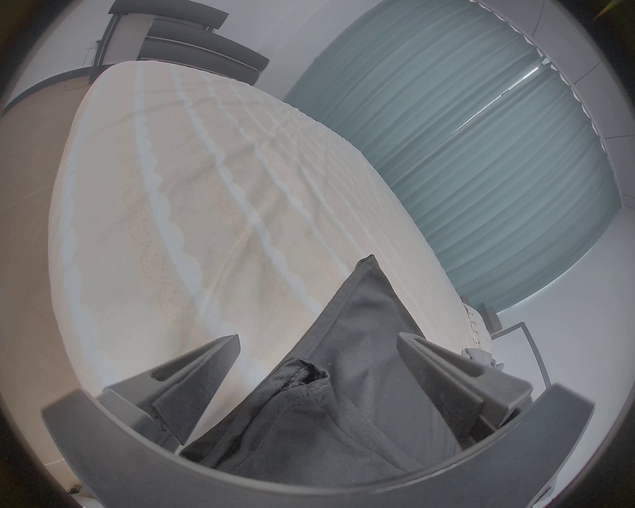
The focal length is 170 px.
What's the camera depth reading for the spot at [370, 105]?
48.2 inches
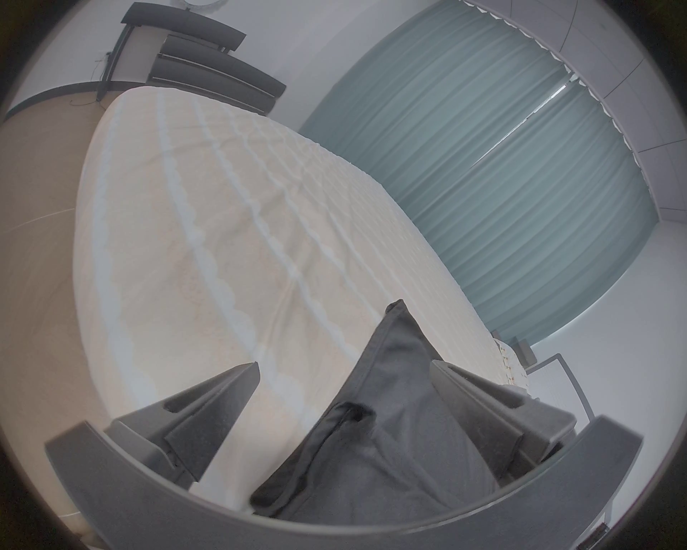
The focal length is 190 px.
What's the camera depth reading for the spot at [443, 284]?
29.1 inches
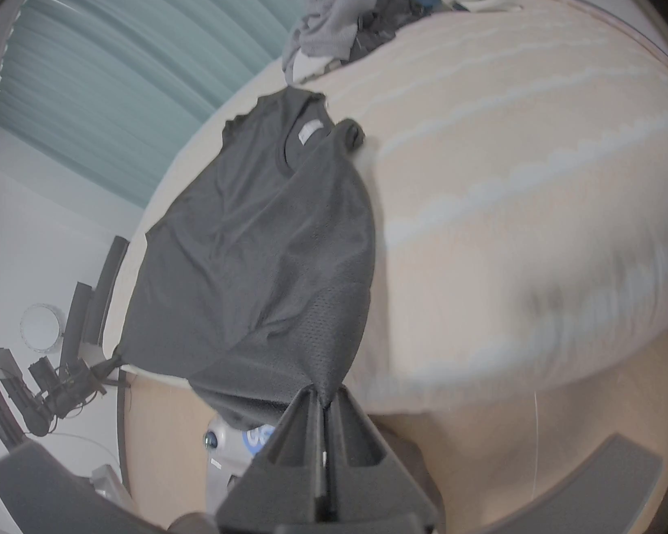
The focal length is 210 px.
What's the camera depth reading for the spot at [201, 201]?
12.4 inches
